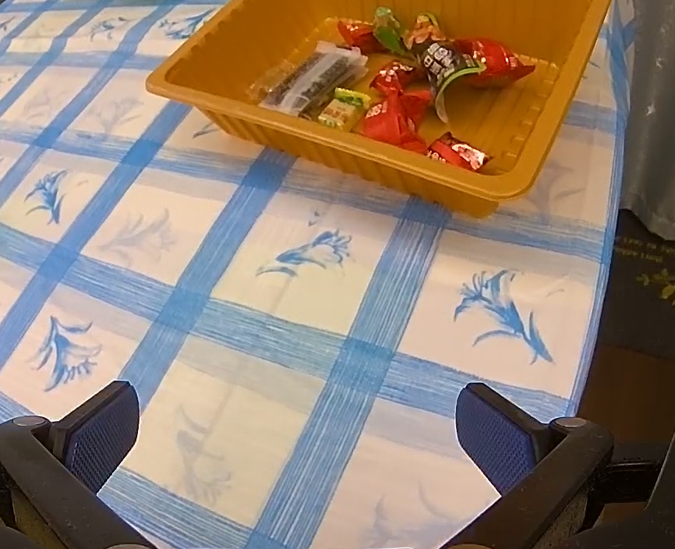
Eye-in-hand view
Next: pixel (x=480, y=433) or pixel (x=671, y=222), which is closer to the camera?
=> pixel (x=480, y=433)
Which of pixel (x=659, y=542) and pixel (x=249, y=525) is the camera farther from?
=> pixel (x=249, y=525)
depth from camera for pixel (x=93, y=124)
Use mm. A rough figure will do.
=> 476 millimetres
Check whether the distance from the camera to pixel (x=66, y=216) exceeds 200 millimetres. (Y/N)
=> Y
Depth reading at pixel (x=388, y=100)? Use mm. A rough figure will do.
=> 373 millimetres
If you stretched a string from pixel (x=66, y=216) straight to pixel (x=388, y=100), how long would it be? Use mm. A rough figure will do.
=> 255 millimetres
